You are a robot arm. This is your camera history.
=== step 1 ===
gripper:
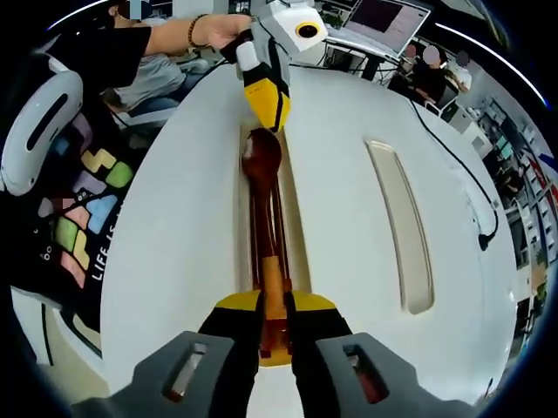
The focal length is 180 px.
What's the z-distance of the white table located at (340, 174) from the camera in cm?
about 20.0 cm
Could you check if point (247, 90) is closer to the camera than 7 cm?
no
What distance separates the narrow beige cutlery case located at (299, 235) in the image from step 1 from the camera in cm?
about 15.8 cm
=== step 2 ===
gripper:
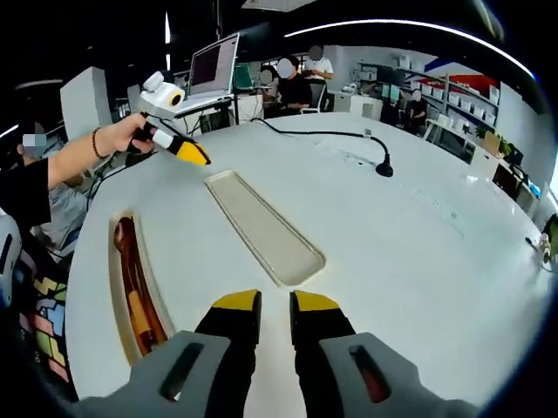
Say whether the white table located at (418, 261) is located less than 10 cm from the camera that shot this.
no
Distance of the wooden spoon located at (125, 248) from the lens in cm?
about 16.1 cm
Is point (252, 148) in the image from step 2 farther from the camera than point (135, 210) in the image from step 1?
yes
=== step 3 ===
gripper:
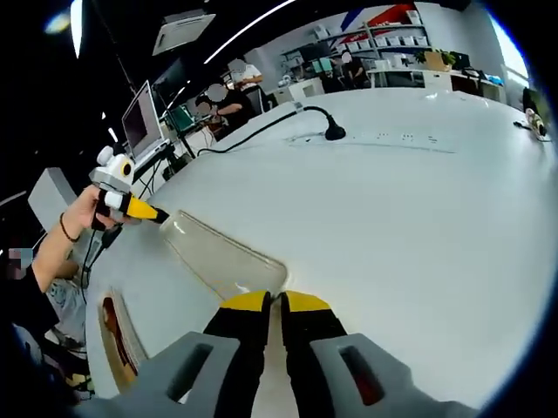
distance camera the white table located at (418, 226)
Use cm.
about 11.4 cm
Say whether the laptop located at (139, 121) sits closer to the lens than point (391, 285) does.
no
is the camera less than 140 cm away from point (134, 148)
yes
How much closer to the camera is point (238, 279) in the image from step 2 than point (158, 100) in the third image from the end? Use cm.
39.5 cm
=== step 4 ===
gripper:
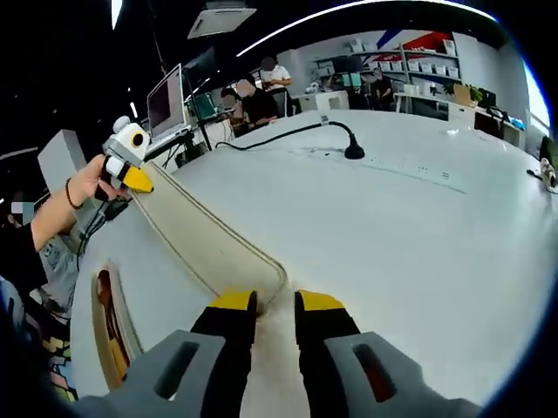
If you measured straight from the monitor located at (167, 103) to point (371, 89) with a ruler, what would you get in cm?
about 404.5 cm
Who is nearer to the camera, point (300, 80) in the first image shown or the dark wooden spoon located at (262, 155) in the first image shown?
the dark wooden spoon located at (262, 155) in the first image shown
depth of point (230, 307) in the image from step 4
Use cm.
about 8.1 cm
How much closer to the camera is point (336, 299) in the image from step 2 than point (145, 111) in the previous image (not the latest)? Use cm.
31.3 cm
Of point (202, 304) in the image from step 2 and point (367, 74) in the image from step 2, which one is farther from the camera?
point (367, 74) in the image from step 2
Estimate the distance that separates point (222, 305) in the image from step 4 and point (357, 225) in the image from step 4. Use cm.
about 14.2 cm
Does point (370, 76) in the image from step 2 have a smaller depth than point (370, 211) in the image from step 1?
no
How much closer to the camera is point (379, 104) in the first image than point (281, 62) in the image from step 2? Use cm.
137.2 cm
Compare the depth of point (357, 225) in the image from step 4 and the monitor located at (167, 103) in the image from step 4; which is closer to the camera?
point (357, 225) in the image from step 4
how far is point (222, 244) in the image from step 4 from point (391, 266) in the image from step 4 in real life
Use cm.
about 14.2 cm
